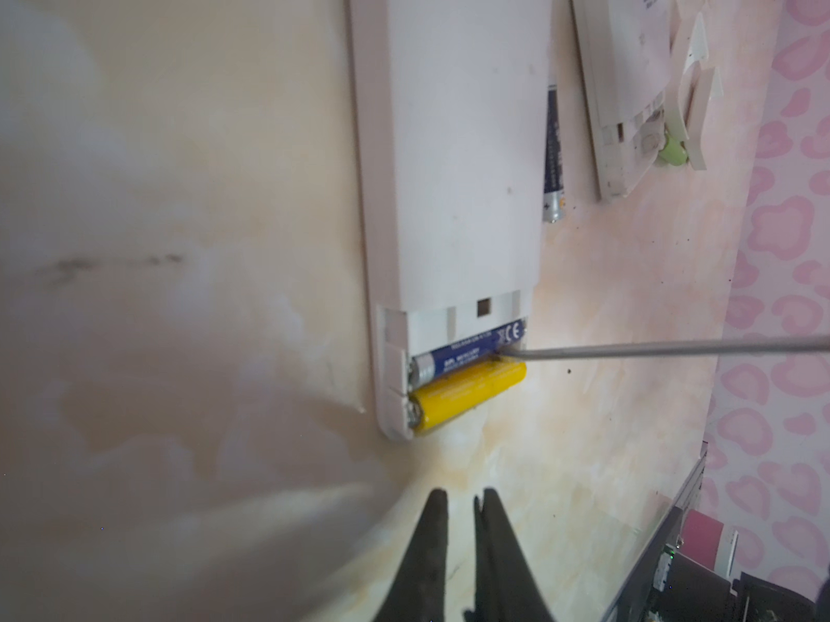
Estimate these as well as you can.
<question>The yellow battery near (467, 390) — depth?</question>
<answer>Its depth is about 9.2 centimetres.</answer>
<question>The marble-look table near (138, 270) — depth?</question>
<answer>Its depth is about 5.3 centimetres.</answer>
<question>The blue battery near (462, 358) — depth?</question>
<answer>Its depth is about 9.1 centimetres.</answer>
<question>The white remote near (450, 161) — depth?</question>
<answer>Its depth is about 7.6 centimetres.</answer>
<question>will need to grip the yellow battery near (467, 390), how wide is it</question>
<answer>Around 1.0 centimetres, I'd say.</answer>
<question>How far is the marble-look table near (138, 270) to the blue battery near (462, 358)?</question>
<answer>Around 6.5 centimetres.</answer>
